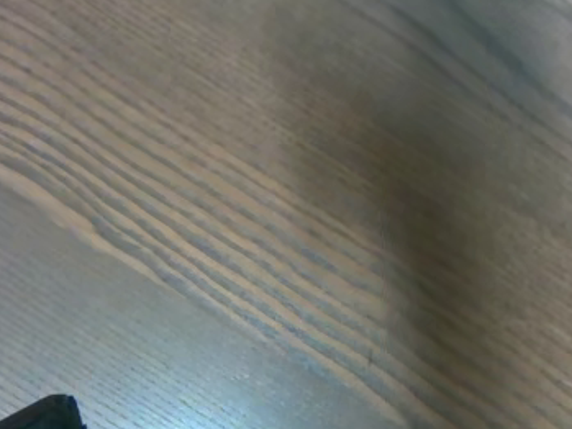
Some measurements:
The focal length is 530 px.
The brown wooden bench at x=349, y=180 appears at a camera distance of 31.1 cm.
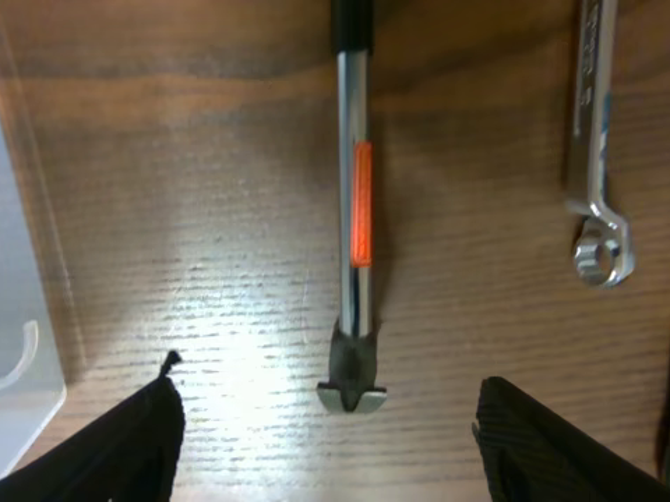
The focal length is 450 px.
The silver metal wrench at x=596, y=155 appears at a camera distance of 13.8 cm.
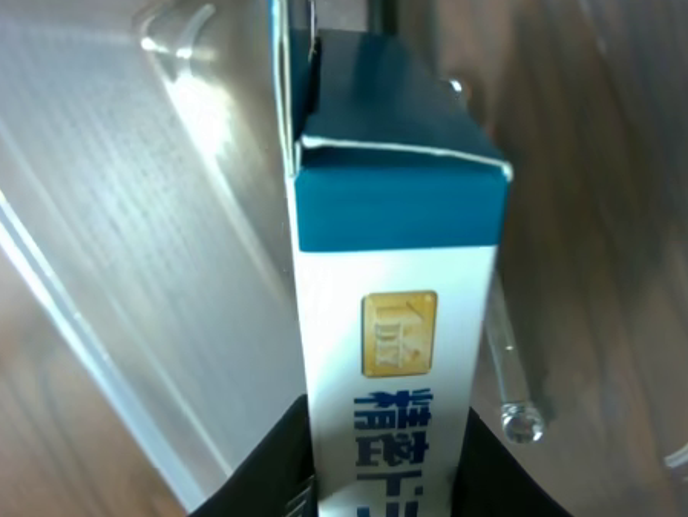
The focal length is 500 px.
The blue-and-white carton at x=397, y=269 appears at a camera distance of 5.7 cm.
